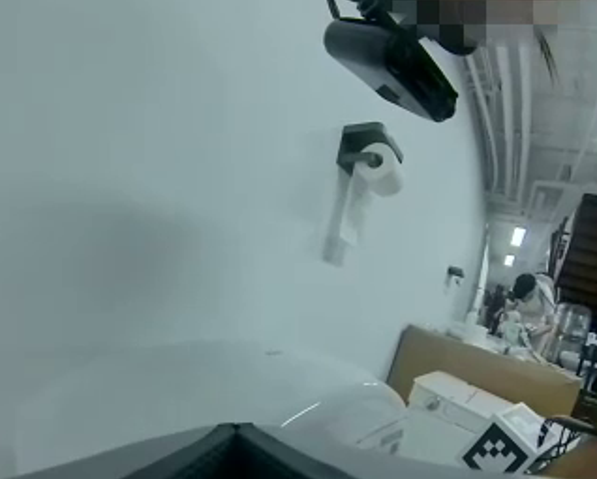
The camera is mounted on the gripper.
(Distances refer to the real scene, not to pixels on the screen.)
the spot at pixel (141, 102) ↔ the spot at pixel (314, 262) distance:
47 centimetres
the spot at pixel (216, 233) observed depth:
43 centimetres
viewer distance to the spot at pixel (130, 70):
30 centimetres
